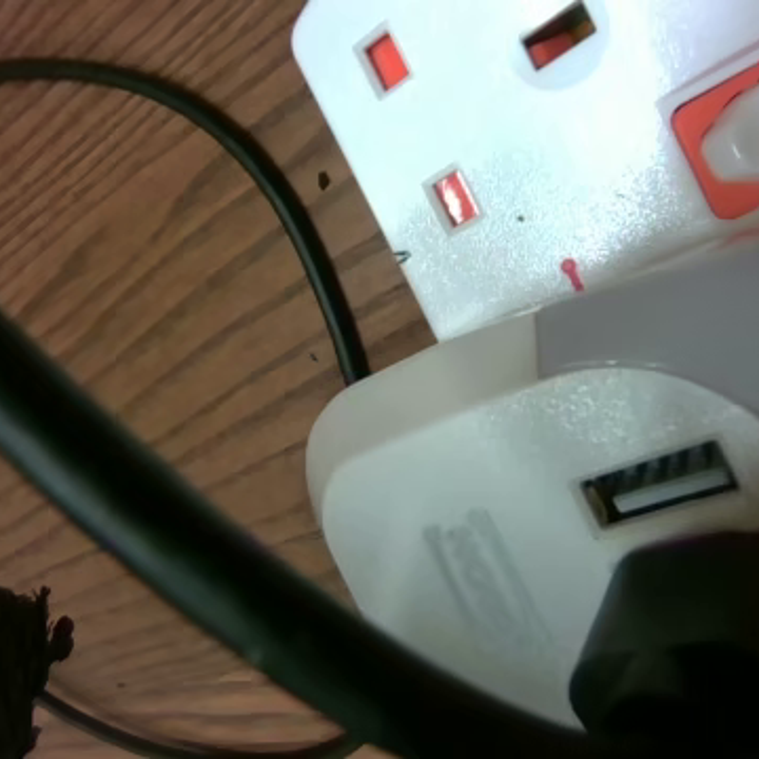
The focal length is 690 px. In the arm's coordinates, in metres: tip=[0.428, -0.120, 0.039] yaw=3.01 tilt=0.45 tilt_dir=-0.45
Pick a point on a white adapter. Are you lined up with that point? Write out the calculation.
White adapter: pixel (703, 401)
Going straight down, the gripper lands at: (483, 485)
Gap right in the image ≈ 0.036 m
Gap up in the image ≈ 0.041 m
Image right, in the arm's axes = (cos(yaw), sin(yaw)) = (cos(3.01), sin(3.01)) = (-0.991, 0.131)
Image up, in the arm's axes = (-sin(yaw), cos(yaw)) = (-0.131, -0.991)
Move = gap right * image right + gap up * image up = 0.036 * (-0.991, 0.131) + 0.041 * (-0.131, -0.991) = (-0.041, -0.036) m
Goal = tip + move = (0.428, -0.120) + (-0.041, -0.036) = (0.387, -0.156) m
Distance to move = sqrt((-0.041)^2 + (-0.036)^2) = 0.055 m
Lined up (within 0.02 m)? 0.055 >= 0.02, so no
